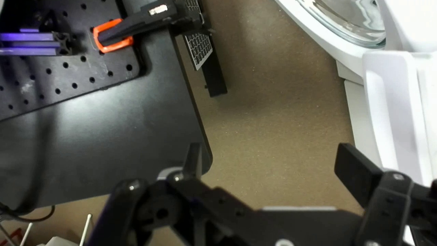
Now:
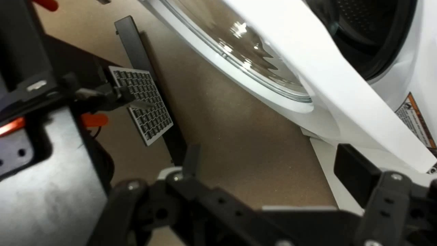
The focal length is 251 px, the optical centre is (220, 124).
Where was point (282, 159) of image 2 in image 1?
[311, 97]
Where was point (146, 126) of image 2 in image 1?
[195, 51]
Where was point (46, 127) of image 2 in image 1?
[147, 47]
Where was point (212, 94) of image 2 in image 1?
[253, 22]
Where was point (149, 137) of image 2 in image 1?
[197, 62]
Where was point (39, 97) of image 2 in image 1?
[157, 21]
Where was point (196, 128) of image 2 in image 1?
[232, 57]
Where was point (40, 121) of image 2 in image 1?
[143, 40]
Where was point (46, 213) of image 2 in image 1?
[145, 118]
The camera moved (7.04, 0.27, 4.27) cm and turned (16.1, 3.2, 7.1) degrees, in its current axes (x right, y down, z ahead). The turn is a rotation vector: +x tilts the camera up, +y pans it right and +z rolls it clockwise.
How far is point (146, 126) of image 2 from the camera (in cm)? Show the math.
Same point in image 1: (195, 51)
Lens distortion: small
With the camera's turn undone = (195, 51) rotated by (-16.1, -3.2, -7.1) degrees = (178, 127)
Disparity in x = 178 - 146 = 32 px
Pixels from centre = 178 - 220 = -42 px
Depth = (focal length * move right - pixels from centre * move ahead) / disparity = (251 * 7.04 - (-42) * 4.27) / 32 = (1767.04 - (-179.34)) / 32 = 1946.38 / 32 = 60.8 cm
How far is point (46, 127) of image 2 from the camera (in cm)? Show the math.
Same point in image 1: (147, 47)
Lens distortion: small
With the camera's turn undone = (147, 47) rotated by (-16.1, -3.2, -7.1) degrees = (130, 129)
Disparity in x = 130 - 46 = 84 px
Pixels from centre = 130 - 220 = -90 px
Depth = (focal length * move right - pixels from centre * move ahead) / disparity = (251 * 7.04 - (-90) * 4.27) / 84 = (1767.04 - (-384.3)) / 84 = 2151.34 / 84 = 25.6 cm
